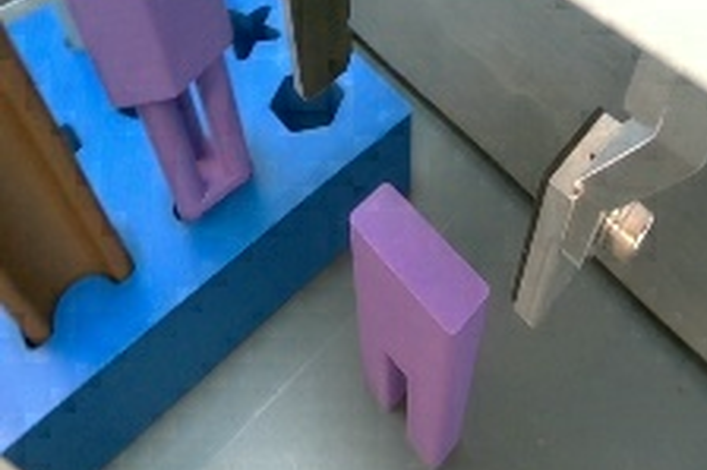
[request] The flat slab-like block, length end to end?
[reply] 10.0 centimetres
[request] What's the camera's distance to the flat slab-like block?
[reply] 17.7 centimetres
